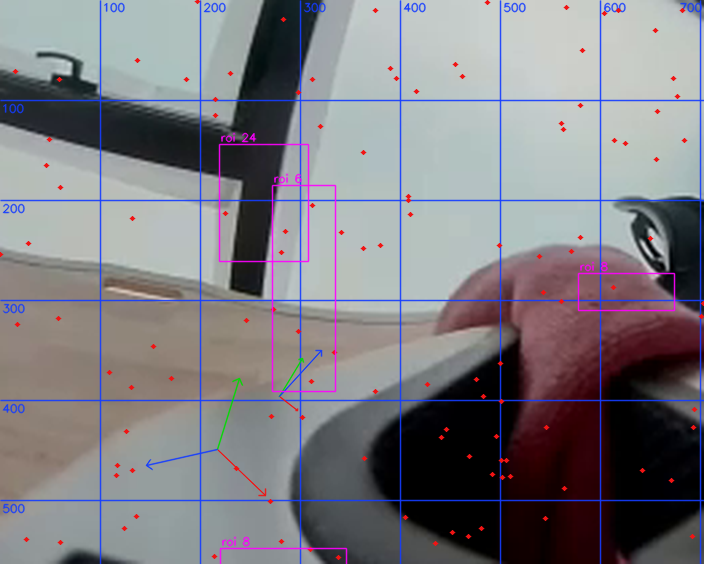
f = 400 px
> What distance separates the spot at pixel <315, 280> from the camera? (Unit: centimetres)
114.7 cm
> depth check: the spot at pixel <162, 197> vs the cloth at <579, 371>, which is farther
the spot at pixel <162, 197>
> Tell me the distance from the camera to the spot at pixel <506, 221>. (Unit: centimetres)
115.6 cm
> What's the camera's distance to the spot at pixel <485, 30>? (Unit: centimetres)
90.5 cm
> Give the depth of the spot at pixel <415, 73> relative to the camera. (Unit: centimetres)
94.5 cm
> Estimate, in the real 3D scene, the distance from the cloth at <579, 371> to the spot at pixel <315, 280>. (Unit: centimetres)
107.9 cm
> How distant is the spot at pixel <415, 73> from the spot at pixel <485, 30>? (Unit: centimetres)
23.6 cm
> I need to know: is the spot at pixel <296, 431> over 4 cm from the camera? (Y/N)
Y
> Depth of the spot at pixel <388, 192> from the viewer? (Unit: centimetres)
107.2 cm
